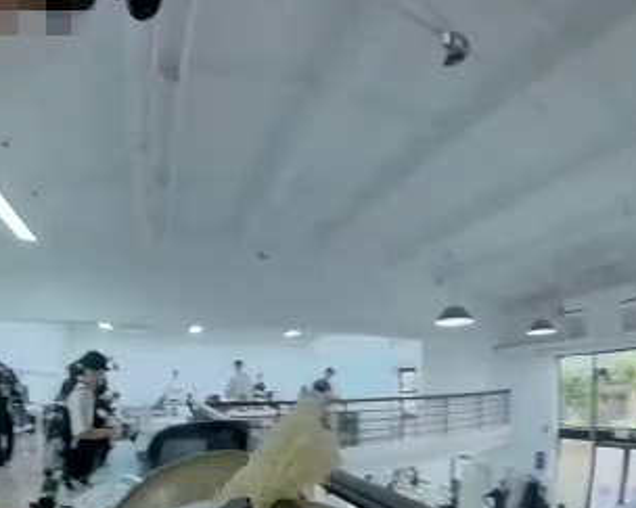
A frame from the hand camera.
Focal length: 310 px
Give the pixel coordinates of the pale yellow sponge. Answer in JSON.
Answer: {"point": [289, 450]}
